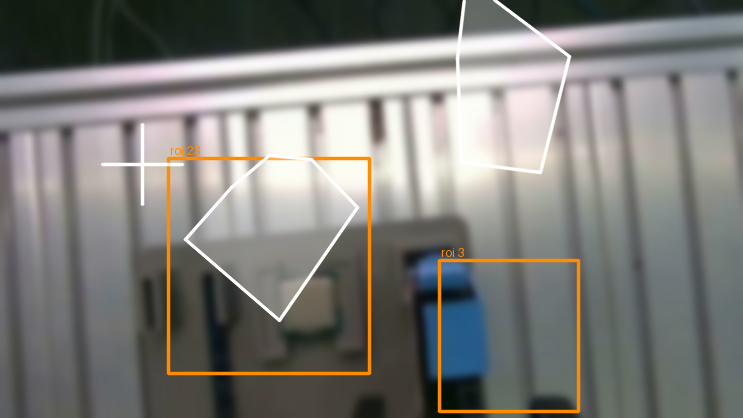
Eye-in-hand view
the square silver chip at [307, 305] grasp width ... 3 centimeters
